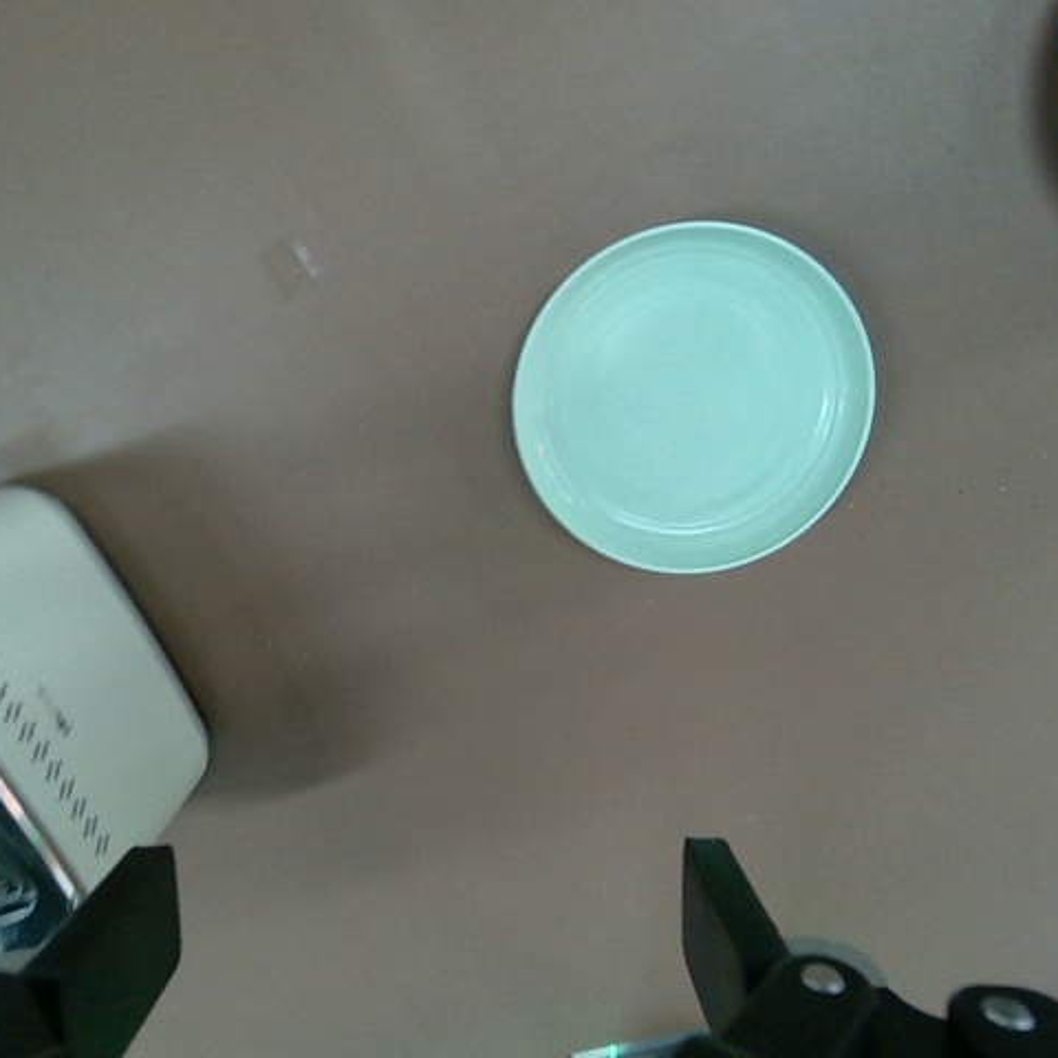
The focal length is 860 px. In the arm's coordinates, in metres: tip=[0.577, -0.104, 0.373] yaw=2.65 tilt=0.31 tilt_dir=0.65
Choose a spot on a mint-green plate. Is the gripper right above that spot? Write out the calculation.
Mint-green plate: pixel (695, 386)
Where the gripper would land: (551, 421)
Offset right in the image ≈ 0.084 m
Offset up in the image ≈ 0.020 m
Image right, in the arm's axes = (cos(yaw), sin(yaw)) = (cos(2.65), sin(2.65)) = (-0.882, 0.472)
Image up, in the arm's axes = (-sin(yaw), cos(yaw)) = (-0.472, -0.882)
Move = offset right × image right + offset up × image up = 0.084 × (-0.882, 0.472) + 0.020 × (-0.472, -0.882) = (-0.084, 0.022) m
Goal = tip + move = (0.577, -0.104) + (-0.084, 0.022) = (0.493, -0.082) m
Distance to move = √((-0.084)² + 0.022²) = 0.087 m
Lined up (within 0.02 m)? 0.087 ≥ 0.02, so no
